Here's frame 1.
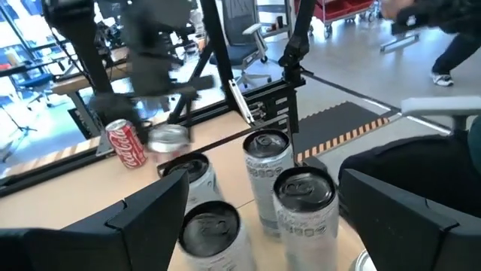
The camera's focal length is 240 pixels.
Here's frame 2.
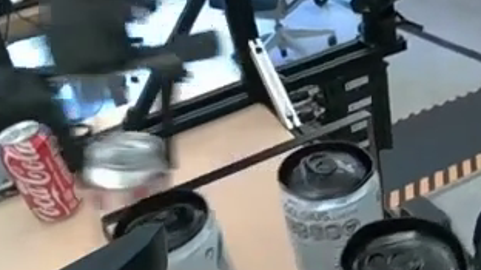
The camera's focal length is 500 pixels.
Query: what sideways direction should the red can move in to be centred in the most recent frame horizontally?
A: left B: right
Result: B
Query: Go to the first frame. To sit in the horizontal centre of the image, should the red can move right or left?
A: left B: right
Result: B
